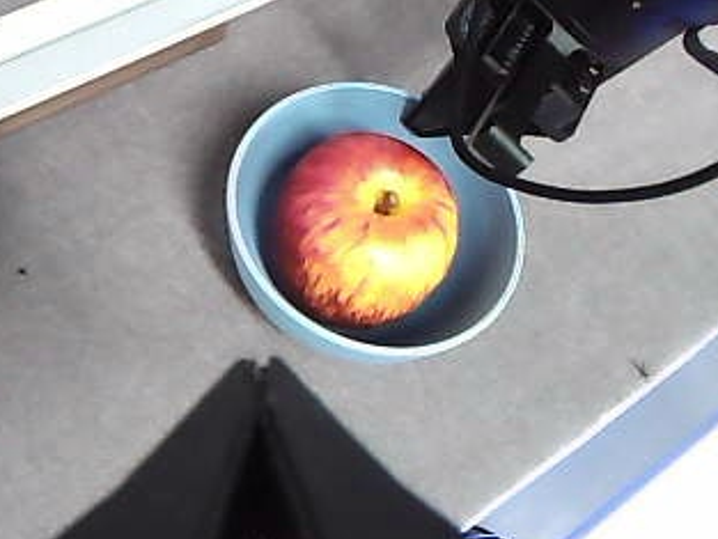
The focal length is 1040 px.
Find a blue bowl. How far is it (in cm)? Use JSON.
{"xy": [478, 285], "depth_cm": 41.8}
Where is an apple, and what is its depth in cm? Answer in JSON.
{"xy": [365, 232], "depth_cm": 39.5}
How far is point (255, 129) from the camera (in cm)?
40.2
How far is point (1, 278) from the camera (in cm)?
42.2
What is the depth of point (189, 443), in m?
0.105
